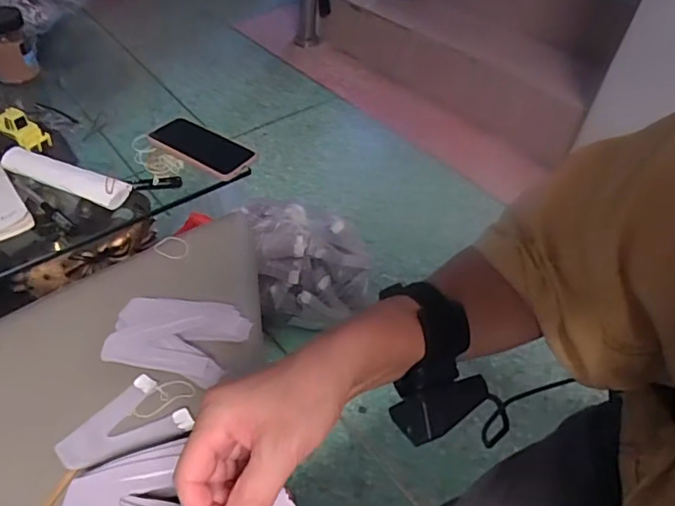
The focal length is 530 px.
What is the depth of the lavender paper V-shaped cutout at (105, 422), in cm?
51.8
